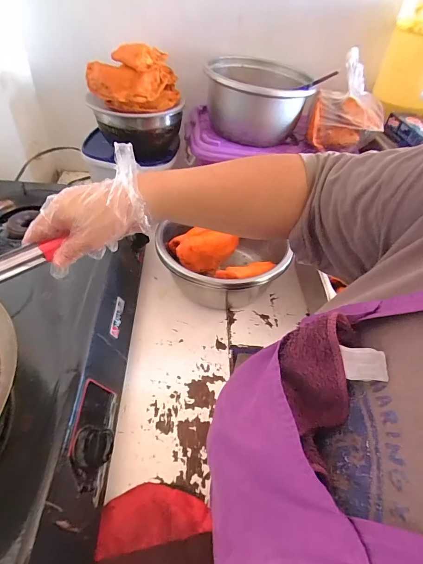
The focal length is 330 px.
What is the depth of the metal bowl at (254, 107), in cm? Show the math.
Edge pixels: (208, 91), (316, 91)
Actual span ≈ 24.8 cm
Span in the image = 316 − 208 = 108 px
Distance from the camera = focal length × actual span ÷ span in the image = 330 × 24.8 ÷ 108 = 75.8 cm
